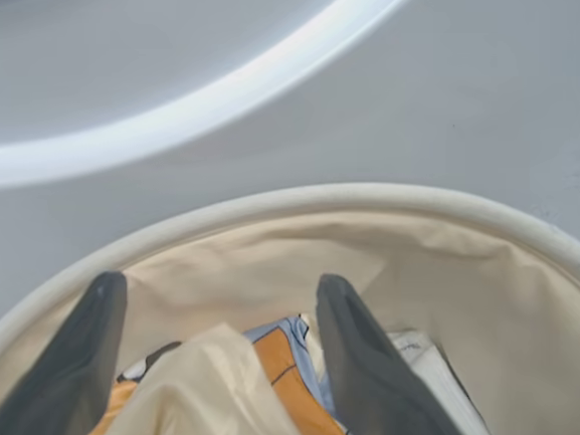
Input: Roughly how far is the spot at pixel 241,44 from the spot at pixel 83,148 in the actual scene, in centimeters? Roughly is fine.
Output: 9 centimeters
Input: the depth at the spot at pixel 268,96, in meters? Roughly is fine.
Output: 0.21 meters
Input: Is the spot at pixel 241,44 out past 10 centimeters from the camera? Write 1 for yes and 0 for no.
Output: 1
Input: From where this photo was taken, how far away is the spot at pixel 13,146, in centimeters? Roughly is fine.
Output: 22 centimeters
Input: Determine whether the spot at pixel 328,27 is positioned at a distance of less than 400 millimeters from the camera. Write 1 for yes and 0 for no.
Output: 1
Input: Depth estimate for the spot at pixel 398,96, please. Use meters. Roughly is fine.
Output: 0.23 meters
